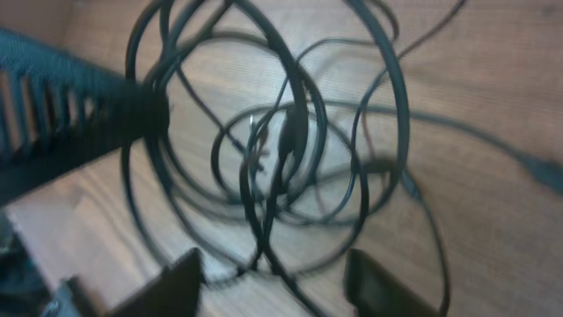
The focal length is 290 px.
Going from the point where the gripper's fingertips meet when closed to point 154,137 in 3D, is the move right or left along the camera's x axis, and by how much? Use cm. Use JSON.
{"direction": "left", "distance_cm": 4.6}

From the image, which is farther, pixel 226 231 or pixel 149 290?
pixel 226 231

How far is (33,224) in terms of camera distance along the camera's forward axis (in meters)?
0.569

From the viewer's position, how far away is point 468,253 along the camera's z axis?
18.9 centimetres

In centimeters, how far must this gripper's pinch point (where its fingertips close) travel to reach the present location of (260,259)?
19.1

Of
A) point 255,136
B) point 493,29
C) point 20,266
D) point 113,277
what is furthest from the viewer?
point 20,266

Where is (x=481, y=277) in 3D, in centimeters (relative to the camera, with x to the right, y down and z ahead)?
(13.2, 7.8, 18.3)

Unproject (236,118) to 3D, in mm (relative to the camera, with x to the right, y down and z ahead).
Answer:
(-48, -44, 320)

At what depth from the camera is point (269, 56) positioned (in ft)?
1.014

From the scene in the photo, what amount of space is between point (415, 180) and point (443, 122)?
0.047m

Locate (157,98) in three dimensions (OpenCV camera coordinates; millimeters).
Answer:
(-45, -22, 105)

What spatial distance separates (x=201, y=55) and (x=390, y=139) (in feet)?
0.869

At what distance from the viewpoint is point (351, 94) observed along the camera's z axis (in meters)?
0.252

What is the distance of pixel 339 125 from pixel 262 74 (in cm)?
11.0

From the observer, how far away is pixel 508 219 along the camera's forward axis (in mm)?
181

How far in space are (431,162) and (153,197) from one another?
328 mm

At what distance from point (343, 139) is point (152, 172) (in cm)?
26.8

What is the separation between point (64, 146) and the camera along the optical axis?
8.9 centimetres

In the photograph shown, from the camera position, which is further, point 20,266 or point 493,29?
point 20,266

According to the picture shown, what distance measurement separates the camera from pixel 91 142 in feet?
0.307

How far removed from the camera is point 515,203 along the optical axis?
181mm

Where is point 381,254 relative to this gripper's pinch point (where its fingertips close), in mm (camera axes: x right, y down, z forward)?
(79, 40, 123)

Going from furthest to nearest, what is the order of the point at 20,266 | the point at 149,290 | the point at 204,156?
the point at 20,266 → the point at 204,156 → the point at 149,290

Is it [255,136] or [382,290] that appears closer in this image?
[382,290]

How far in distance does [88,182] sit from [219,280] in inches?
12.82

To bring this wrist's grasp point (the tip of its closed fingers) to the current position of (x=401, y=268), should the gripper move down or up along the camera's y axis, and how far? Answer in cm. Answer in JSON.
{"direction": "down", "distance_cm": 4.6}

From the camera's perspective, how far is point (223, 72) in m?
0.344
